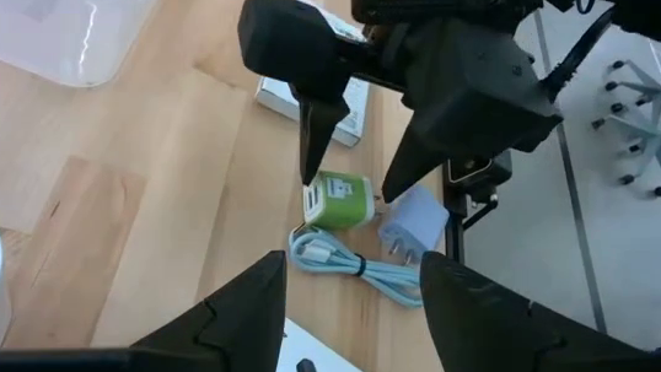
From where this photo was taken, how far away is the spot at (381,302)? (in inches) Roughly 11.0in.
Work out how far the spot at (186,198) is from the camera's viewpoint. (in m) Roughly 0.241m.
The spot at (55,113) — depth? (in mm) Roughly 224mm.
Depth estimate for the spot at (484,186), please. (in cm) Roughly 32.7cm.
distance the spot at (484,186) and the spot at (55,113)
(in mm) Roughly 304mm.
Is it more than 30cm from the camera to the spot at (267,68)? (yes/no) No.
